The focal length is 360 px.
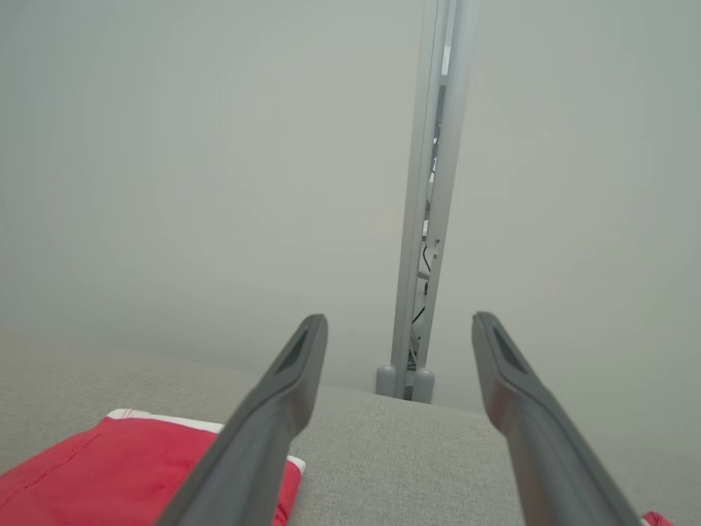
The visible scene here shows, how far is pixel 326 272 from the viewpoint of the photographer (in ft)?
2.20

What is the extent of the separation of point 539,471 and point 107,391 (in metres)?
0.46

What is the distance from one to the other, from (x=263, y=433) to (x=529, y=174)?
58.5 cm

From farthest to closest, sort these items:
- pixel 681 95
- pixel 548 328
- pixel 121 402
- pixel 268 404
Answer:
pixel 548 328, pixel 681 95, pixel 121 402, pixel 268 404

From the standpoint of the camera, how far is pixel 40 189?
0.76 m

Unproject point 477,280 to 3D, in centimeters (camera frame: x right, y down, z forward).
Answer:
(22.2, 3.0, 60.8)

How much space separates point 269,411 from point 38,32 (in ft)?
2.91

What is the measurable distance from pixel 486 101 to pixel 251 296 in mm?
531

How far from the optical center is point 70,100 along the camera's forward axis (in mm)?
695

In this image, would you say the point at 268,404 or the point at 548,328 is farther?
the point at 548,328

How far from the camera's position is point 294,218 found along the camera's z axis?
65.7 cm

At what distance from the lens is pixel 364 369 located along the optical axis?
70.4 centimetres

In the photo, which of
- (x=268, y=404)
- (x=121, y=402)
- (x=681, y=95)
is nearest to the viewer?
(x=268, y=404)

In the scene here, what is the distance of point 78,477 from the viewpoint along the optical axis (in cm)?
23.3

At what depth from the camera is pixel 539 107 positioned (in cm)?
51.7

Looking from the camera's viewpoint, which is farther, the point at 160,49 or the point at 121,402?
the point at 160,49

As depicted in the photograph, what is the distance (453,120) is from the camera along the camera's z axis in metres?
0.56

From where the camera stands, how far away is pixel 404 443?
0.33m

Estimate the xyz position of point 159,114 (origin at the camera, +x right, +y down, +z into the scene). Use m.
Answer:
(-0.320, -0.250, 0.666)

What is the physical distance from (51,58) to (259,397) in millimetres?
860

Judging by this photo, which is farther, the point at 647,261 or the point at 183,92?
the point at 183,92

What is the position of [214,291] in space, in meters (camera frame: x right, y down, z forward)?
(-0.262, 0.056, 0.733)

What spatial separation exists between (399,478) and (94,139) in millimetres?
762
